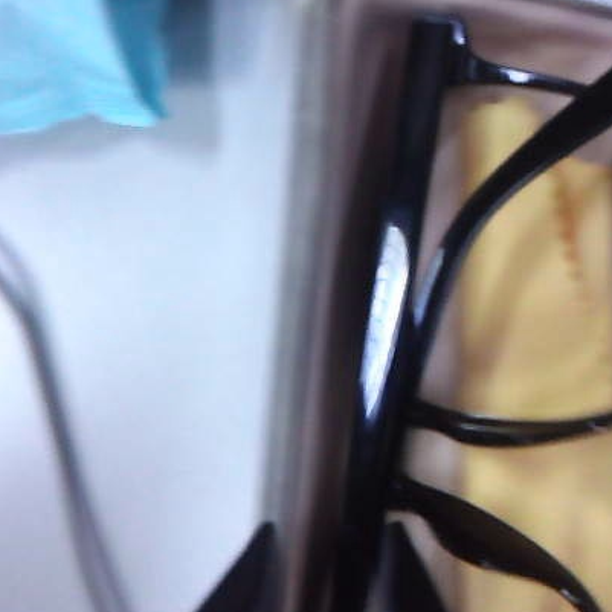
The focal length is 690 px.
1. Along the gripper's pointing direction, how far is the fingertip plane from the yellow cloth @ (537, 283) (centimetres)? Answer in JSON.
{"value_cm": 4.4}
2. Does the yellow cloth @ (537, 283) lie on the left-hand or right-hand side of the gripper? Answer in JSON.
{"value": "right"}
